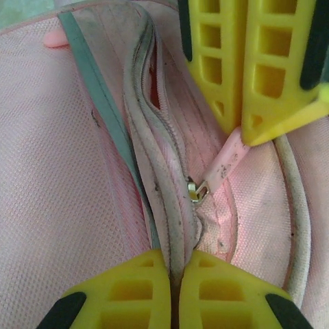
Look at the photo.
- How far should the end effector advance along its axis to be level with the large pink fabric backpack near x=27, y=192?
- Around 36mm
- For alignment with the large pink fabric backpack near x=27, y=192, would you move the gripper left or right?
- Left
